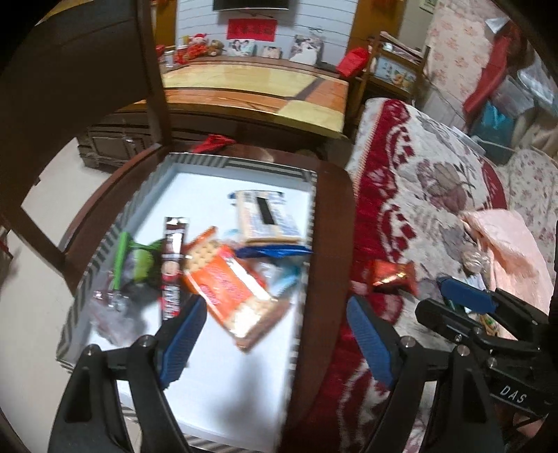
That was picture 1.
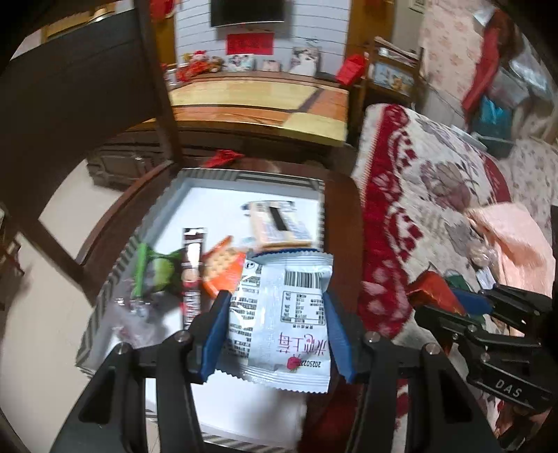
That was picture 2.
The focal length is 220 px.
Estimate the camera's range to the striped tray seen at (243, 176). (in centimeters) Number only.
31.4
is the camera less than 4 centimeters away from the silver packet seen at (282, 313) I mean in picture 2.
No
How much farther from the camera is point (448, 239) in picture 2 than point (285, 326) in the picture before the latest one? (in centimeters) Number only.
11.1
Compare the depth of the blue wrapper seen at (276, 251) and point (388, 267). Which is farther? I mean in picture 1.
point (388, 267)
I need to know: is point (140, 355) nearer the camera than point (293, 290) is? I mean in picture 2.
Yes
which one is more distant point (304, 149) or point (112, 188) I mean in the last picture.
point (112, 188)
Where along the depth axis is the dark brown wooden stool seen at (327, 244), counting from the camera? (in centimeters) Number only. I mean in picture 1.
26.1
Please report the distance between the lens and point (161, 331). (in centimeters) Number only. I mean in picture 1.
7.8
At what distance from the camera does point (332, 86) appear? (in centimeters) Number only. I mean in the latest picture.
121.4
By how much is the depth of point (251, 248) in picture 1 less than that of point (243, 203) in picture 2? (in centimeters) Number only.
12.7
